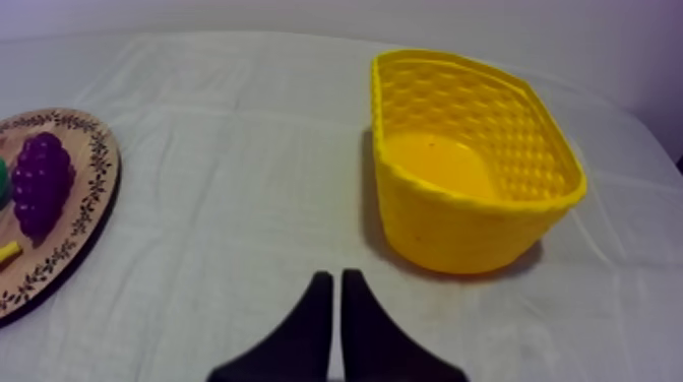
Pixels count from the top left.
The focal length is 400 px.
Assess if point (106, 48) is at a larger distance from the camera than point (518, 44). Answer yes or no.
No
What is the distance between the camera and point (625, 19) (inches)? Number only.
21.9
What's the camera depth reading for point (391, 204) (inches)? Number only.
11.5
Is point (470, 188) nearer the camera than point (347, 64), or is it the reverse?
point (470, 188)
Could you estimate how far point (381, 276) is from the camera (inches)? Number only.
12.4
